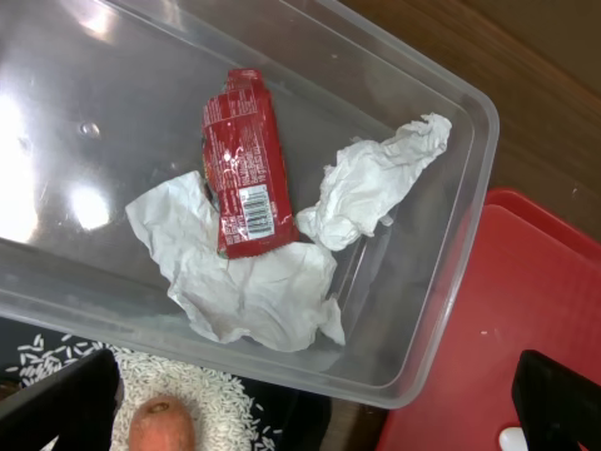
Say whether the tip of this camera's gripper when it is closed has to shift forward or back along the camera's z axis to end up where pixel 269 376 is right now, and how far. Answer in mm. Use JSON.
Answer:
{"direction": "forward", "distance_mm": 106}

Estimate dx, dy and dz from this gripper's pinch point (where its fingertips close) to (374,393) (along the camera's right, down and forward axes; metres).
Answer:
(0.036, 0.056, 0.119)

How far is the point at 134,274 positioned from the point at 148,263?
0.43 inches

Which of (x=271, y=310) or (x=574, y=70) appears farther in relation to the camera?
(x=574, y=70)

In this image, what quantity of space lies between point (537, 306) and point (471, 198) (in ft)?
0.69

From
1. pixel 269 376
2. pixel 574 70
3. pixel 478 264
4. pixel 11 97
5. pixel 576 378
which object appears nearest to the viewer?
pixel 576 378

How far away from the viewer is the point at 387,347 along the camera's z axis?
253mm

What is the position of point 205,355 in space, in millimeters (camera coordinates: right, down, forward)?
(-44, 61, 192)

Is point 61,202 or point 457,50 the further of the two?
point 457,50

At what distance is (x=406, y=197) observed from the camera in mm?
290

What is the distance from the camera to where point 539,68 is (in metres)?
0.38

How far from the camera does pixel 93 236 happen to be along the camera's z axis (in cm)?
25.7

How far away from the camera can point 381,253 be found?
31.0 centimetres

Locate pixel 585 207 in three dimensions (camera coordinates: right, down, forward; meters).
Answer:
(0.292, -0.019, 0.399)

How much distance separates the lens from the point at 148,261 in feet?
0.87

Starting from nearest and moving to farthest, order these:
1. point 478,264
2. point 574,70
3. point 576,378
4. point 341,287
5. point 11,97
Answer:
point 576,378 < point 11,97 < point 341,287 < point 478,264 < point 574,70

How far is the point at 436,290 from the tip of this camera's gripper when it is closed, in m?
0.15

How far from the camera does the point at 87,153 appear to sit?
25.7cm

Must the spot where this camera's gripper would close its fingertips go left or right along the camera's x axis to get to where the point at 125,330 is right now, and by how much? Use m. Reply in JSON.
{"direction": "left", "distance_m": 0.083}

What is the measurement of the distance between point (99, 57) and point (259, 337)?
0.660ft

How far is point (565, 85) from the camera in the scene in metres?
0.39

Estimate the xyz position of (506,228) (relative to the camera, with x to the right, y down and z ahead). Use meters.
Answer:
(0.189, 0.003, 0.362)

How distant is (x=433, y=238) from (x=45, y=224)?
0.774ft

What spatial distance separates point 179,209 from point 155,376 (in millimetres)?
110

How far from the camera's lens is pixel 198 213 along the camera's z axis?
25.3cm

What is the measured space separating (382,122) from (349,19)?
0.12 m

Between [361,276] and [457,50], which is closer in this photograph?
[361,276]
